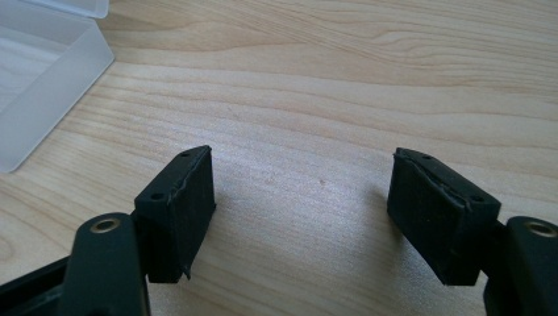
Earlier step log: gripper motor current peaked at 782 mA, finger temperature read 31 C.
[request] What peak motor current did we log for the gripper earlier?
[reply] The gripper motor current peaked at 782 mA.
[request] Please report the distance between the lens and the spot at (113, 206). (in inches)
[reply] 4.1 inches.
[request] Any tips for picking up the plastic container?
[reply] Grip it gently by its side walls so the thin plastic doesn't flex or crack.
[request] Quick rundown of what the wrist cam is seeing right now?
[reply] The two black gripper fingers are apart with nothing between them, over a light wood-grain surface. A translucent plastic container is partly in view at the top left. The rest of the surface is clear.
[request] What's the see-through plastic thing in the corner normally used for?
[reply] It's normally used for storing small items.
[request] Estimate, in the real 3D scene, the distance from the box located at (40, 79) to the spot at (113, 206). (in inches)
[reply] 2.3 inches.
